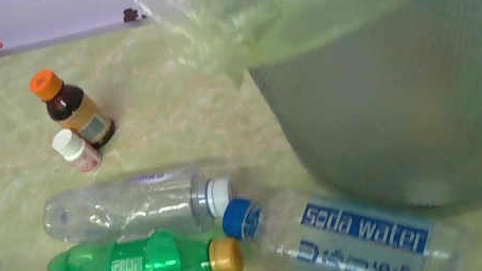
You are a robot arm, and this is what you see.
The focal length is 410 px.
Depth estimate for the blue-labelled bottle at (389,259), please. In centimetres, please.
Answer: Somewhere near 24.0 centimetres.
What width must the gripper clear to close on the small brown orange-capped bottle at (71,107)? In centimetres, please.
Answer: It's about 4.2 centimetres across.
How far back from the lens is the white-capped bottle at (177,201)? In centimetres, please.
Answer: Its depth is about 33.6 centimetres.
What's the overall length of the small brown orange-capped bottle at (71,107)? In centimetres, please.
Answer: close to 10.3 centimetres
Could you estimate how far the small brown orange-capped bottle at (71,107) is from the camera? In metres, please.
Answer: About 0.423 metres from the camera.
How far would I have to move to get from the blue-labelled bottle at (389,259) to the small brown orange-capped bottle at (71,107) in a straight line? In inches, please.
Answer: Roughly 12.9 inches.
